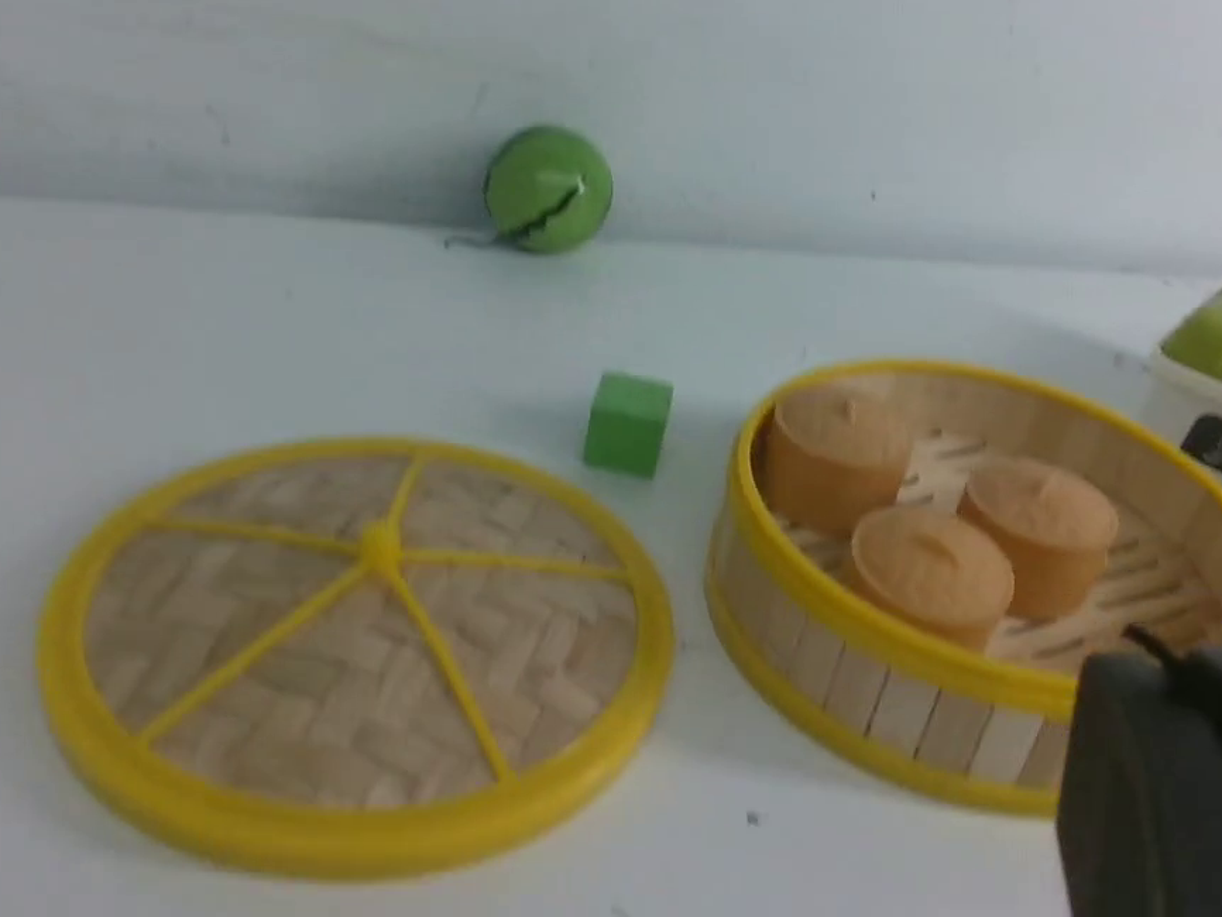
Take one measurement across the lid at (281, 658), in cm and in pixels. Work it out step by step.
True span ~ 21.1 cm
Endpoints: (40, 658), (669, 658)
Span in the image = 669 - 40 = 629 px
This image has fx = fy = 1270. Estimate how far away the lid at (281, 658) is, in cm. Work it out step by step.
Depth = focal length * true span / span in the image = 1270 * 21.1 / 629 = 42.6 cm
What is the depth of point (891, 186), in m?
0.833
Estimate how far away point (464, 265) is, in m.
0.739
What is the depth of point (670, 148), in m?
0.790
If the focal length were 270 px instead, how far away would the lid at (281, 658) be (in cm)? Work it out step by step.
Depth = focal length * true span / span in the image = 270 * 21.1 / 629 = 9.1 cm
